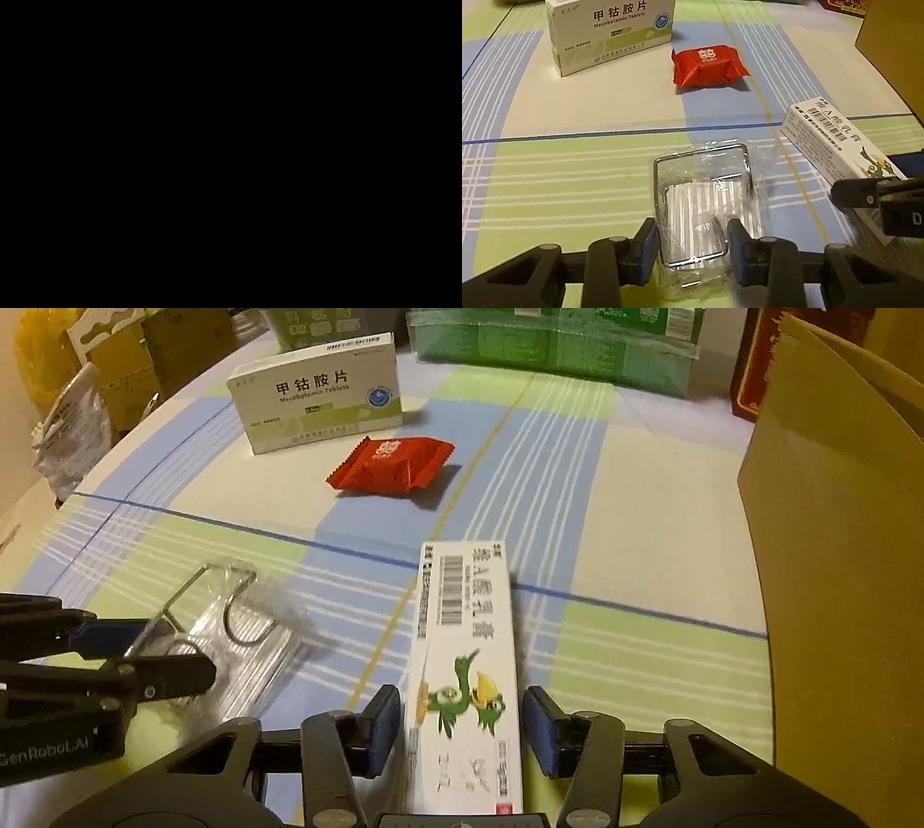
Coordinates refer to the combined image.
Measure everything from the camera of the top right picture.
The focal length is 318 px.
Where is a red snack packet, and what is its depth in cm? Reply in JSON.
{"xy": [709, 66], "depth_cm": 25.9}
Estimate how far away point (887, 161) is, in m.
0.20
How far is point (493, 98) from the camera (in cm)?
23.9
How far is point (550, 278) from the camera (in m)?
0.08
